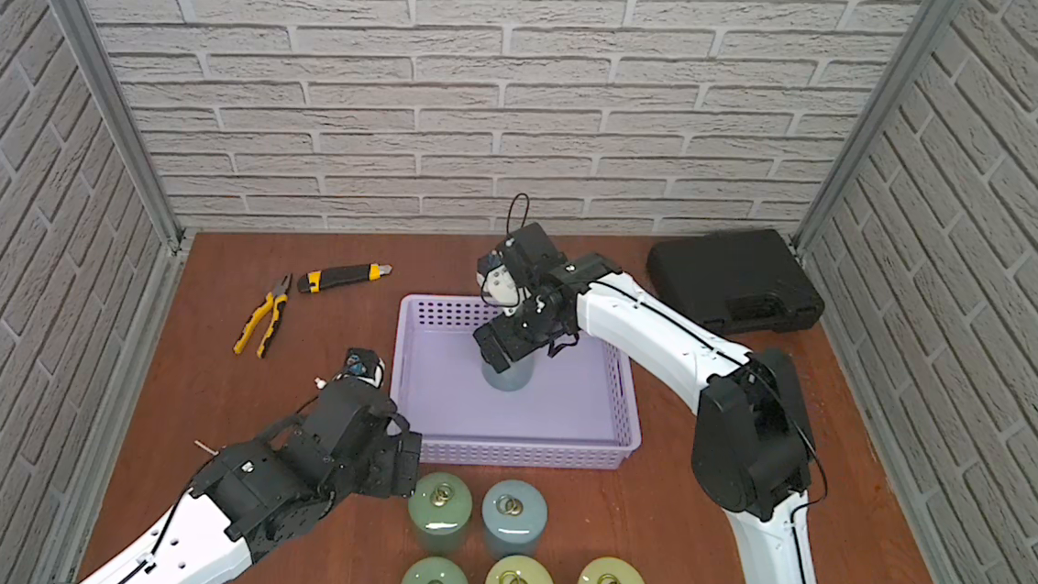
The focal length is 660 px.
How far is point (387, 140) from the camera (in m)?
1.113
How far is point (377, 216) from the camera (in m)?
1.238
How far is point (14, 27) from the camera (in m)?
0.819
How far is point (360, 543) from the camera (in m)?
0.880
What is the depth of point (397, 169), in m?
1.165
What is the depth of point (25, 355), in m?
0.849
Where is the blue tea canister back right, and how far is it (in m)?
(513, 512), 0.809 m
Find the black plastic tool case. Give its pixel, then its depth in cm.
(748, 280), 110.0 cm
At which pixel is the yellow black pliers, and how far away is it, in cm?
(273, 303), 110.6 cm
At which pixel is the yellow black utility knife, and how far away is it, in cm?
(308, 282), 113.9 cm
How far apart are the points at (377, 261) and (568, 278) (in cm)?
53.6
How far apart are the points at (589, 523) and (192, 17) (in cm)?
89.8
